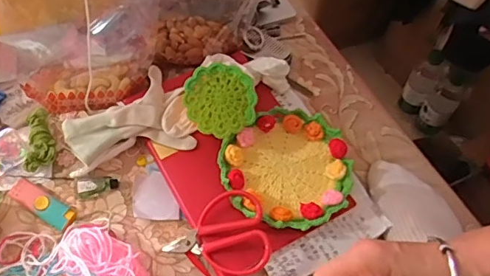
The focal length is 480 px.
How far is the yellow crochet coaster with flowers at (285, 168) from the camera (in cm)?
54.0
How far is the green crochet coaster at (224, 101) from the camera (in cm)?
53.5
